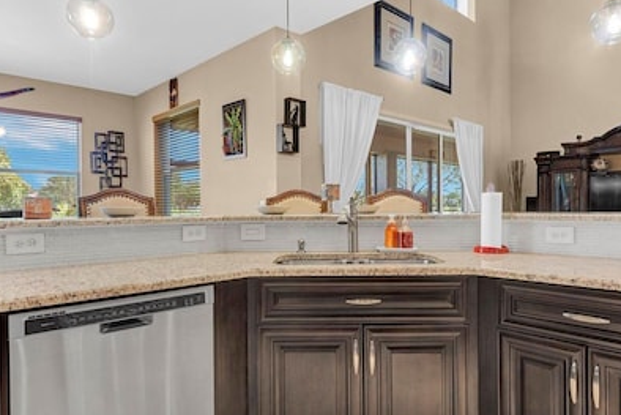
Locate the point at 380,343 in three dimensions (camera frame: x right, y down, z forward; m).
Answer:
(0.27, 0.52, 1.70)

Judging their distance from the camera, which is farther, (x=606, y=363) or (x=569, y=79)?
(x=569, y=79)

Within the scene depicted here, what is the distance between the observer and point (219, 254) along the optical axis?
89.5 inches

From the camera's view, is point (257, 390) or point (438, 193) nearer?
point (257, 390)

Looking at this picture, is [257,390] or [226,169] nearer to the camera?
[257,390]

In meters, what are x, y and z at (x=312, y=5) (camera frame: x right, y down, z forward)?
(0.03, -1.62, 3.62)

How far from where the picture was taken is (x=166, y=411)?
1518mm

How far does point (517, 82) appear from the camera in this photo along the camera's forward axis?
726 centimetres

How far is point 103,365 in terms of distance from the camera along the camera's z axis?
139 cm

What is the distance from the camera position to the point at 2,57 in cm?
491

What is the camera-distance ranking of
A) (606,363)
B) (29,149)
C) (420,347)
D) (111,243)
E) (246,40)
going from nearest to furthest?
(606,363), (420,347), (111,243), (246,40), (29,149)

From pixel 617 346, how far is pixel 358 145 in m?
3.54

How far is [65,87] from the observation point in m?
5.94

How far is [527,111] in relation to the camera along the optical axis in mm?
7164

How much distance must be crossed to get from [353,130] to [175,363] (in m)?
3.48

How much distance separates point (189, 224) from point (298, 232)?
21.8 inches

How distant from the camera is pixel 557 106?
6.84m

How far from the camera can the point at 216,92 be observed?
16.0 feet

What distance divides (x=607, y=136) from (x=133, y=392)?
657cm

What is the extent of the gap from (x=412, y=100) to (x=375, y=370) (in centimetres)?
432

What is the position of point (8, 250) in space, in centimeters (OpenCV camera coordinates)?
(-116, 17, 179)

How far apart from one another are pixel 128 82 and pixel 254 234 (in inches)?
174

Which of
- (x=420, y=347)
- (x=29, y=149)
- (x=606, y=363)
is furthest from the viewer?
(x=29, y=149)
